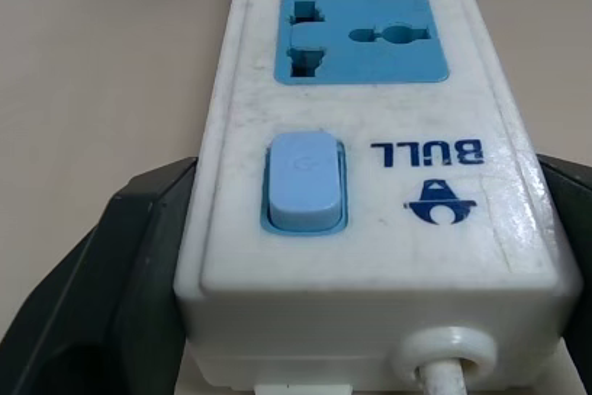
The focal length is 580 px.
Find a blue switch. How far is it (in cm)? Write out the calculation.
Position in the image: (305, 182)
Edges: (264, 182), (346, 182)
Span in the image = 346 - 264 = 82 px
Real span ≈ 1.2 cm
Depth = focal length * real span / span in the image = 580 * 1.2 / 82 = 8.5 cm
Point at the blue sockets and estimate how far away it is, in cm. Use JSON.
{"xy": [354, 37], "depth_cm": 12.0}
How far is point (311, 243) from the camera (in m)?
0.081
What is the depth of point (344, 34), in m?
0.118
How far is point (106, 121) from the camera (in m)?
0.151
